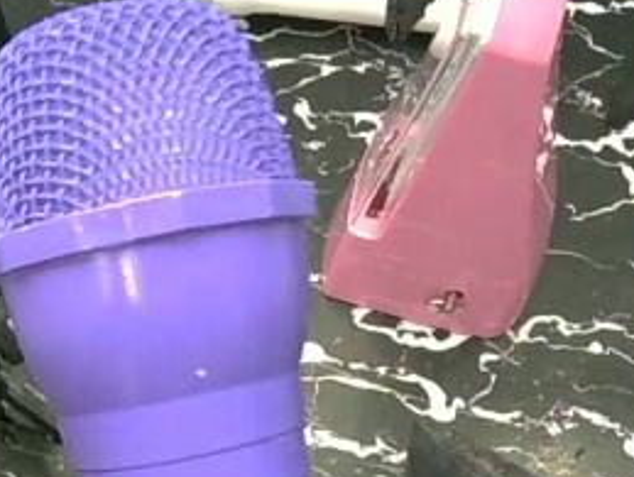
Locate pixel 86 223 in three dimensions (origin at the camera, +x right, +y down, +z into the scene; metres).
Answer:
(-0.028, -0.002, 0.116)

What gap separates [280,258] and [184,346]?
18 millimetres

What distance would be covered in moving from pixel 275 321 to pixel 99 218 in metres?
0.027

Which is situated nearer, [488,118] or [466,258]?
[488,118]

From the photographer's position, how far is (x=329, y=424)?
510 millimetres

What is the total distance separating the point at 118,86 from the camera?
12.4cm

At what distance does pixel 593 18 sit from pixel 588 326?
0.216 m

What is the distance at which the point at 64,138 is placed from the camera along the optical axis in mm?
122

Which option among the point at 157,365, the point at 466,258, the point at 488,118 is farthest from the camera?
the point at 466,258

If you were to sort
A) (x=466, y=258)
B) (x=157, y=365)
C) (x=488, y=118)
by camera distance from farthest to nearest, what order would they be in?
(x=466, y=258) → (x=488, y=118) → (x=157, y=365)

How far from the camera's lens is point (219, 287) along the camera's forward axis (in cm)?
12.1

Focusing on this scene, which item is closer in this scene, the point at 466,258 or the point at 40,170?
the point at 40,170

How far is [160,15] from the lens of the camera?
130mm

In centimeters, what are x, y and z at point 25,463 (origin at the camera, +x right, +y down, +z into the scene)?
(-15.4, 11.9, 48.5)

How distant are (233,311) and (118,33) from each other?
0.040 m

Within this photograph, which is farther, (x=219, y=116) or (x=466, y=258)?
(x=466, y=258)

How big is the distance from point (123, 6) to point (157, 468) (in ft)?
0.202

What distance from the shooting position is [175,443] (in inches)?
4.81

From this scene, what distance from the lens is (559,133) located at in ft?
1.995

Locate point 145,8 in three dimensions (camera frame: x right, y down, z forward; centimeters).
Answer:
(-2.3, -3.1, 13.0)

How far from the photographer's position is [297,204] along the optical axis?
0.131m

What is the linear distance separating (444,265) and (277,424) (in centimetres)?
36.9

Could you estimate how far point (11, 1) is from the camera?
63.1cm
